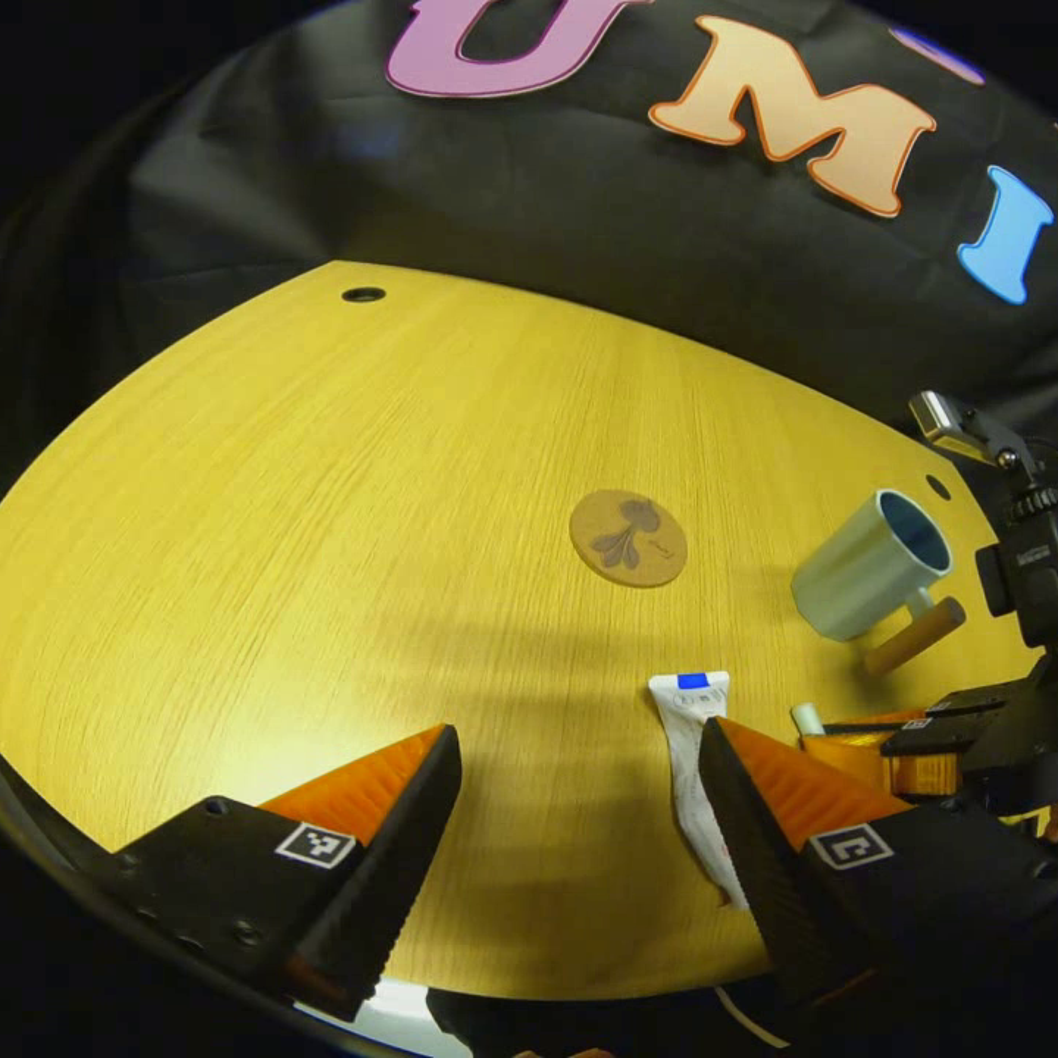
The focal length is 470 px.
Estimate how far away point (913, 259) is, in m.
0.41
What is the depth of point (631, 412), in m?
0.43
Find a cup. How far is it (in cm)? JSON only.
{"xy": [876, 563], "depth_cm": 25.7}
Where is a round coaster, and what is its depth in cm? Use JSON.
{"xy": [628, 534], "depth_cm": 31.9}
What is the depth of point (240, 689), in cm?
17.5
